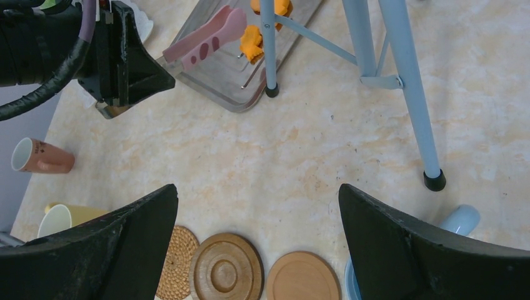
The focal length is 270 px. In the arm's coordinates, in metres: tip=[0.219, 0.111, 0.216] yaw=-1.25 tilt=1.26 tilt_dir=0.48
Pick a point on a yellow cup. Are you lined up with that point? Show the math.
Yellow cup: pixel (65, 215)
Where the gripper would land if lowered straight down: (336, 222)
Offset right in the image ≈ -0.382 m
Offset up in the image ≈ 0.013 m
Image right, in the arm's axes = (cos(yaw), sin(yaw)) = (cos(-1.25), sin(-1.25)) = (0.315, -0.949)
Image up, in the arm's axes = (-sin(yaw), cos(yaw)) = (0.949, 0.315)
Move = offset right × image right + offset up × image up = -0.382 × (0.315, -0.949) + 0.013 × (0.949, 0.315) = (-0.108, 0.367) m
Goal = tip + move = (0.219, 0.111) + (-0.108, 0.367) = (0.111, 0.478) m
Distance to move = √((-0.108)² + 0.367²) = 0.383 m
Lined up (within 0.02 m)? 0.383 ≥ 0.02, so no
